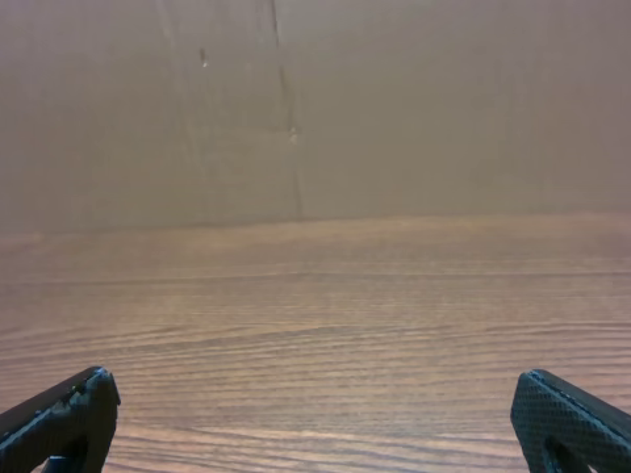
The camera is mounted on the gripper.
depth from camera for the surface at (254,188)
I need it in centimetres. Return JSON.

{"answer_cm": 63.4}

Depth of the surface at (183,121) from the viewer (centimetres)? Return JSON.

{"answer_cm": 59.6}

Distance from camera to the surface at (379,248) minus distance to the surface at (560,355): what is it (centimetres)? Return JSON.

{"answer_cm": 19.6}

Could you estimate how far the surface at (439,109) is from the camera (centimetres)? Return JSON.

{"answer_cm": 55.5}

Give the depth of the surface at (118,111) relative to the camera. I need it in centimetres. Return JSON.

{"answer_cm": 59.7}

